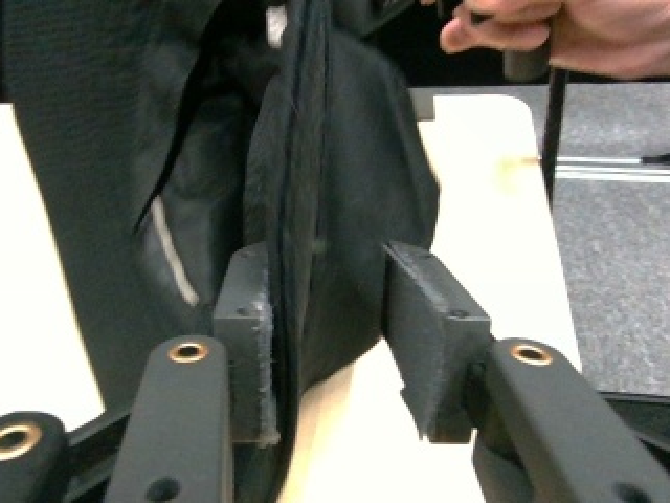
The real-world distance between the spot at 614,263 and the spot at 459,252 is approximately 100.5 cm.
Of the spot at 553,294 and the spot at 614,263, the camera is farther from the spot at 614,263.
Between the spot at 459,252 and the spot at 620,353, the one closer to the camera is the spot at 459,252.
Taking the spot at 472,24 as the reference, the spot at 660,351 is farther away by 72.5 cm.
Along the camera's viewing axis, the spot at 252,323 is 7.3 cm out.
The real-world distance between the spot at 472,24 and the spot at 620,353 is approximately 94.1 cm.
